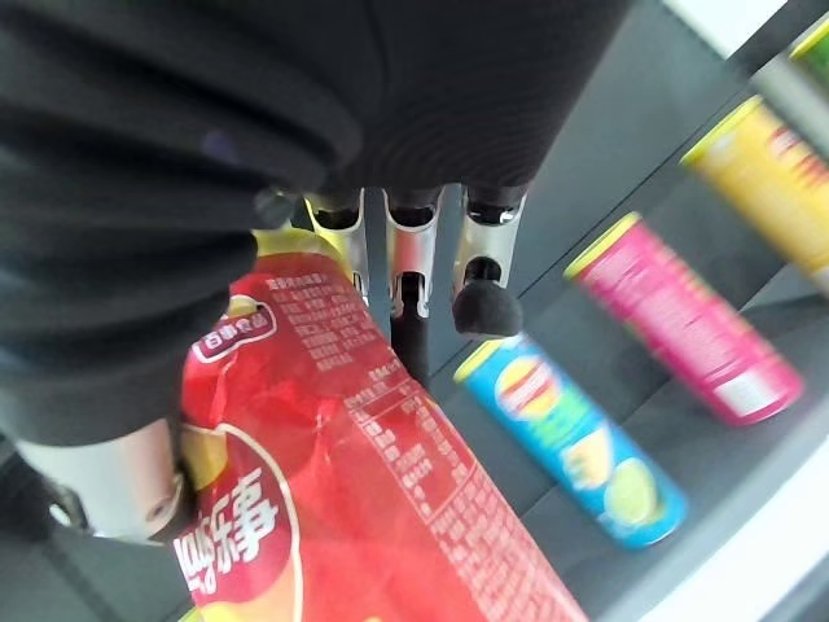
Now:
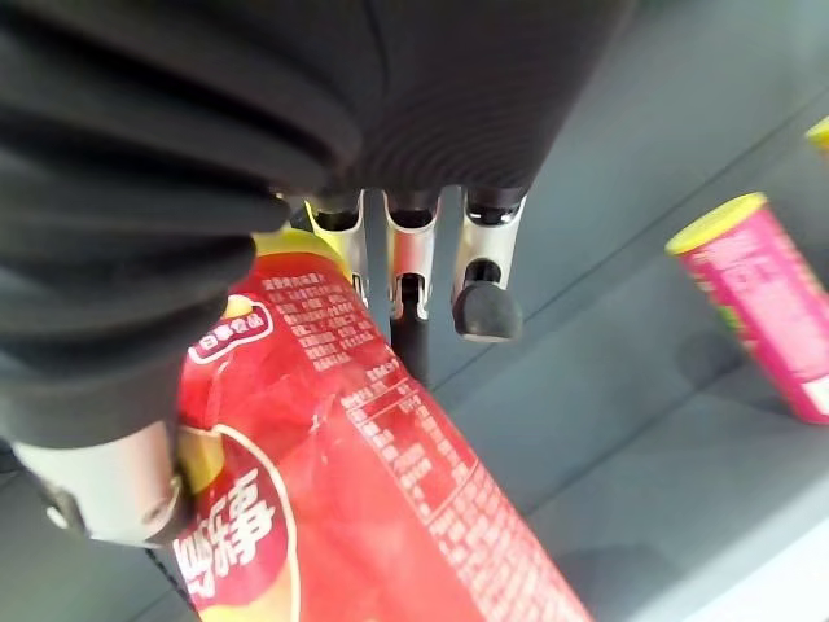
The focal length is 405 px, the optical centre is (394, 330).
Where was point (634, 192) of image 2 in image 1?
[547, 226]
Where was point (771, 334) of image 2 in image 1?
[672, 341]
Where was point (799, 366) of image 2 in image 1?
[707, 370]
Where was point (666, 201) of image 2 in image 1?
[578, 231]
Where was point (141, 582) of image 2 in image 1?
out of view
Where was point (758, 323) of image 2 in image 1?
[657, 331]
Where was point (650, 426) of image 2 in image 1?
hidden
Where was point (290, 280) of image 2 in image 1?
moved
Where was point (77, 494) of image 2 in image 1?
on the gripper
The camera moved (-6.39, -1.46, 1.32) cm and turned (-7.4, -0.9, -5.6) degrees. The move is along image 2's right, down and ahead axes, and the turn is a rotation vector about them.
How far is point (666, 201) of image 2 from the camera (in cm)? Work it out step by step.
Same point in image 1: (578, 231)
Lens distortion: small
With the camera's turn undone = (578, 231) rotated by (7.4, 0.9, 5.6) degrees = (605, 193)
Disparity in x = 605 - 666 = -61 px
Pixels from centre = 605 - 394 = 211 px
Depth = (focal length * move right - pixels from centre * move ahead) / disparity = (405 * (-6.39) - 211 * 1.32) / (-61) = (-2587.95 - 278.52) / (-61) = -2866.47 / (-61) = 47.0 cm
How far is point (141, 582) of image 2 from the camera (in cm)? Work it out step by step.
Same point in image 1: out of view, so can't triangulate
Estimated depth ~ 60.2 cm
